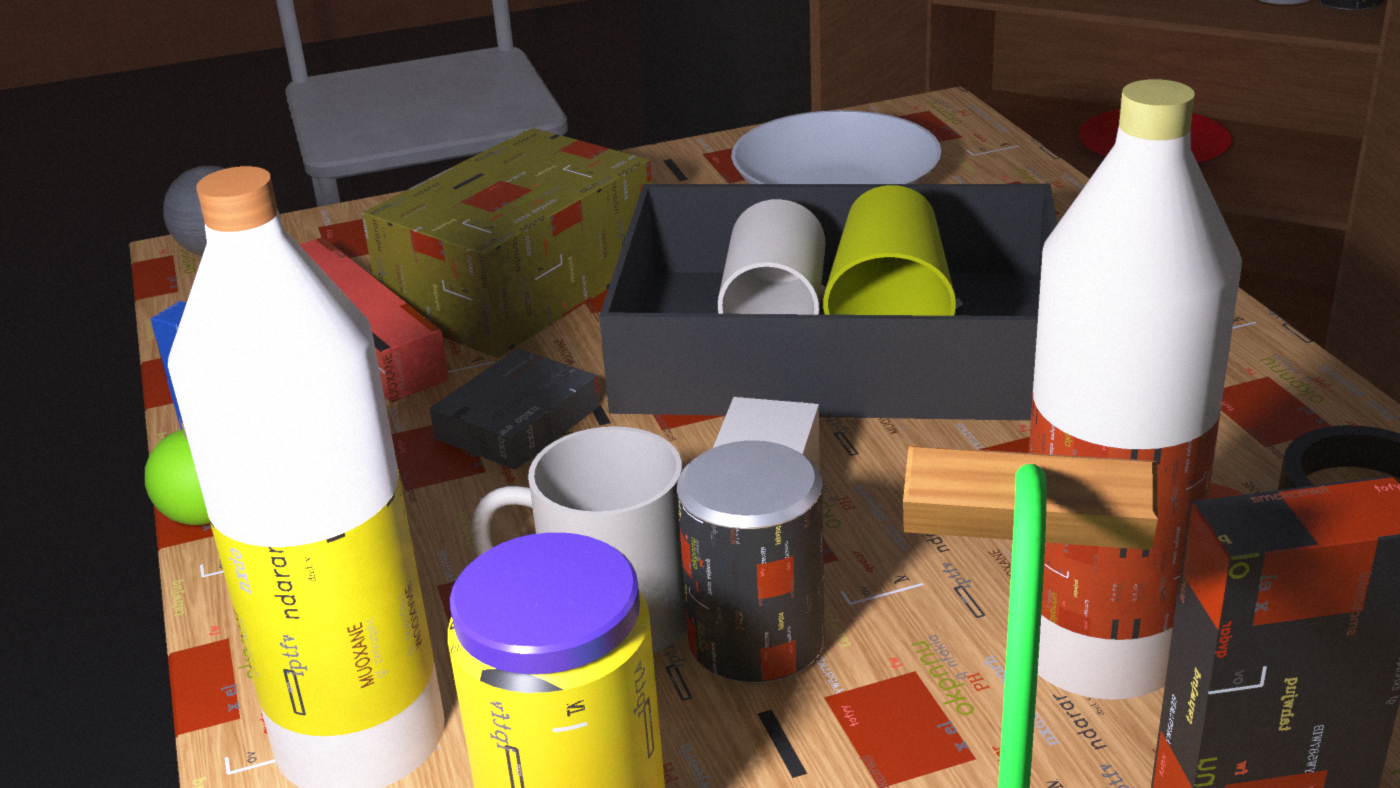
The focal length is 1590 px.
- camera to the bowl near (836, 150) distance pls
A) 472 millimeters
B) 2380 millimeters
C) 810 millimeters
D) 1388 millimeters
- D) 1388 millimeters
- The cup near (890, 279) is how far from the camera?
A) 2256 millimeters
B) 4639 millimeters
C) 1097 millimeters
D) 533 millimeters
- C) 1097 millimeters
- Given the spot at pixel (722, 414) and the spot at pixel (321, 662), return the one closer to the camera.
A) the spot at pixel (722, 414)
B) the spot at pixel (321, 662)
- B) the spot at pixel (321, 662)
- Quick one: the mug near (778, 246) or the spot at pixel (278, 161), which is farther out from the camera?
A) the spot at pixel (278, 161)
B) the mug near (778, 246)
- A) the spot at pixel (278, 161)
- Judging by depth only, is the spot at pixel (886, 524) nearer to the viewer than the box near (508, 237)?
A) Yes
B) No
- A) Yes
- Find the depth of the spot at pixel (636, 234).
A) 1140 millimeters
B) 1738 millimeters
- A) 1140 millimeters
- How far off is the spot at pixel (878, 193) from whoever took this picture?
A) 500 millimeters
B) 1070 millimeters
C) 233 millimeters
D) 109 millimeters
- B) 1070 millimeters
